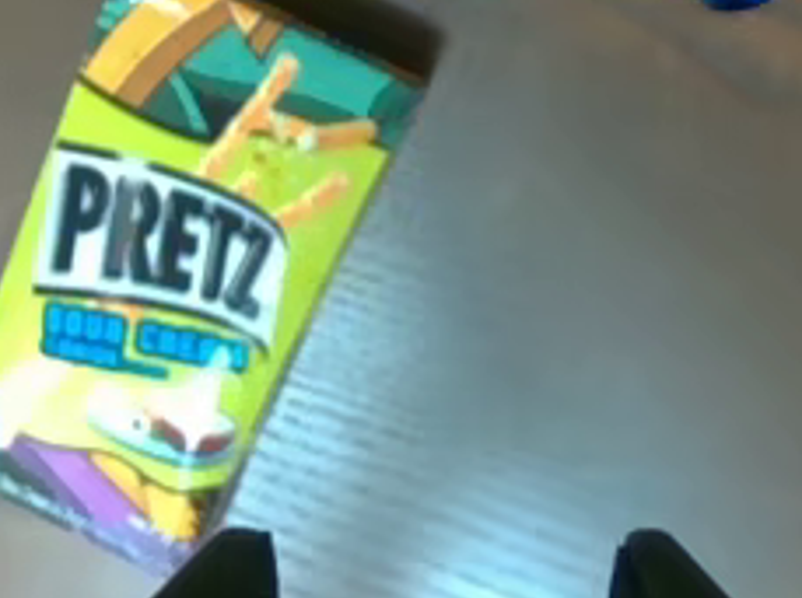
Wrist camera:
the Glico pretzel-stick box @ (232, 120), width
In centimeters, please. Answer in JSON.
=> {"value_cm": 7.5}
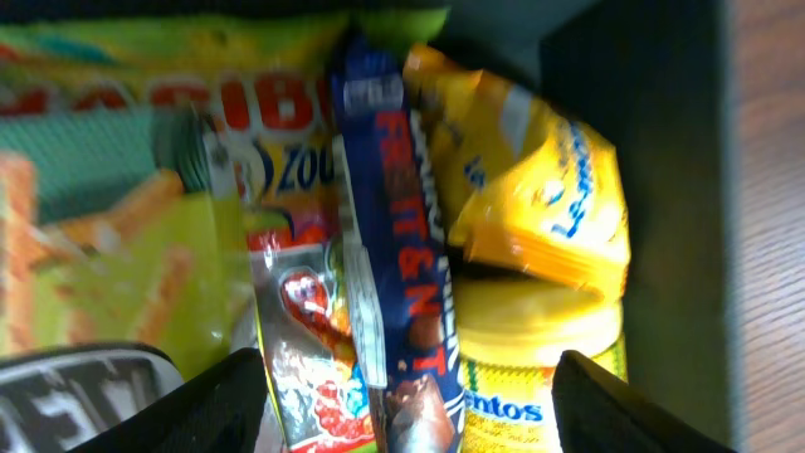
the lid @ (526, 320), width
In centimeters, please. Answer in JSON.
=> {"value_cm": 2.3}
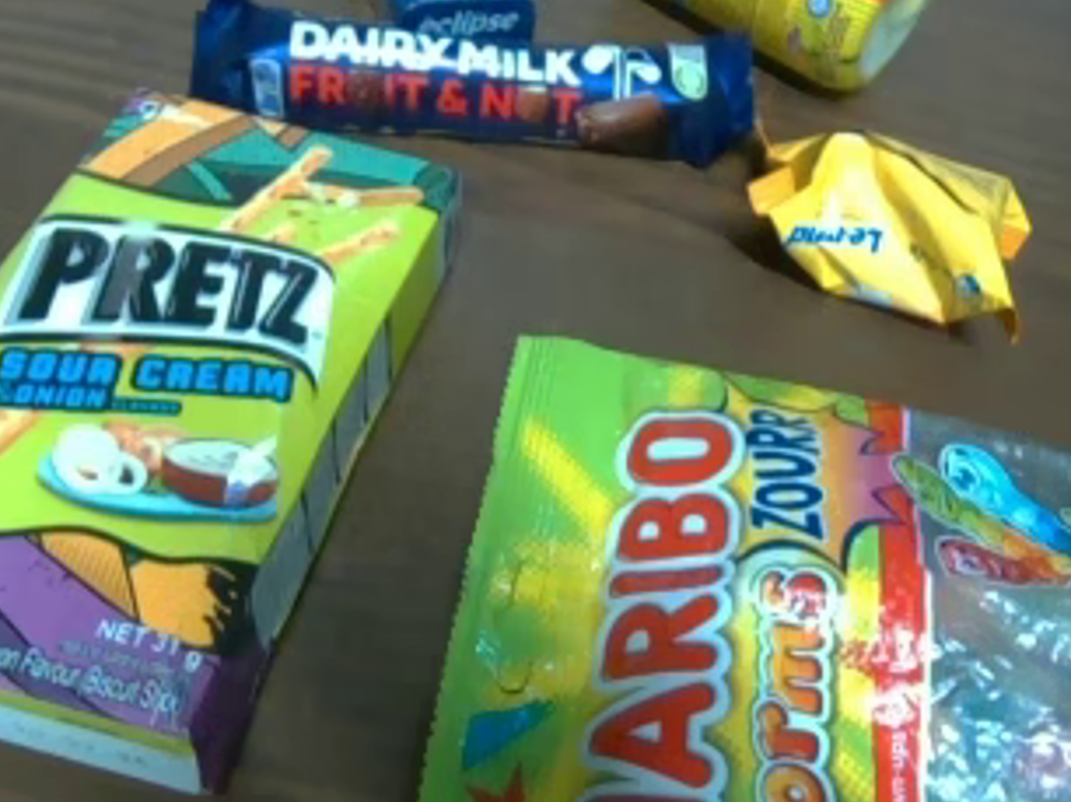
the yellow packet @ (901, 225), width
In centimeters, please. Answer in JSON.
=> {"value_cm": 3.8}
